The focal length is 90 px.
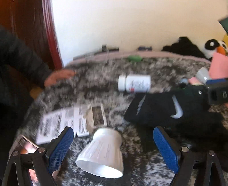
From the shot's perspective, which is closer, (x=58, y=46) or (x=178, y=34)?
(x=178, y=34)

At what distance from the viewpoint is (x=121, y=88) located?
24.8 centimetres

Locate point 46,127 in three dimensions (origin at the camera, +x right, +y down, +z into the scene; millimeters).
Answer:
(-150, 68, 179)

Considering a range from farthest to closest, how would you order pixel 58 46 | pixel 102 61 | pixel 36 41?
1. pixel 36 41
2. pixel 58 46
3. pixel 102 61

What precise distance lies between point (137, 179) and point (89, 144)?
0.290 ft

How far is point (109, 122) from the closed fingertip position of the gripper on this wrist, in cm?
6.1

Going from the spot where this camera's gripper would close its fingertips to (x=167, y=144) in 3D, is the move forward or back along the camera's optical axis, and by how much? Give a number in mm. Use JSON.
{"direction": "back", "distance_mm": 58}

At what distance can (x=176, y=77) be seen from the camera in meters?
0.307

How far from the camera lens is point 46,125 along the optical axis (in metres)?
0.183

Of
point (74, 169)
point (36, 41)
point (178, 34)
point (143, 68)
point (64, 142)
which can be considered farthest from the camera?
point (36, 41)

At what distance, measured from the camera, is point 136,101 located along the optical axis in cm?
21.6

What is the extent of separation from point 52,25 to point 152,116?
2.971ft

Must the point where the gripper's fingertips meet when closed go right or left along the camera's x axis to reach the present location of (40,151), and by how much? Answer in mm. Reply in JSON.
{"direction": "left", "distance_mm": 60}

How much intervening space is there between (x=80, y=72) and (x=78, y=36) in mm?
435

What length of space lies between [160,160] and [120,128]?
0.306ft

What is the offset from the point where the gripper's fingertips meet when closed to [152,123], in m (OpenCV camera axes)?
(0.067, 0.011, 0.029)

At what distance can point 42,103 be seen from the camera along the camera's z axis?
0.256 metres

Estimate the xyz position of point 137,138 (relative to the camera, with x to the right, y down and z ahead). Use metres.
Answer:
(0.040, 0.072, 0.158)

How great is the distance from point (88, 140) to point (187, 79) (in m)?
0.376

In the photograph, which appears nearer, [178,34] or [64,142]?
[64,142]

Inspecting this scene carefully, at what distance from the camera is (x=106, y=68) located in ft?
1.271

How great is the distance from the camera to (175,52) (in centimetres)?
53.9

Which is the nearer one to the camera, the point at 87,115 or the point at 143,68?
the point at 87,115

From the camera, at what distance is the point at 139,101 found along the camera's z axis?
212 mm

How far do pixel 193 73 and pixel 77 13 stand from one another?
79.7 centimetres

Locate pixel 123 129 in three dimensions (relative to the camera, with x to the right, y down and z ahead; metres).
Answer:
(0.017, 0.060, 0.174)

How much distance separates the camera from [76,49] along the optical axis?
27.02 inches
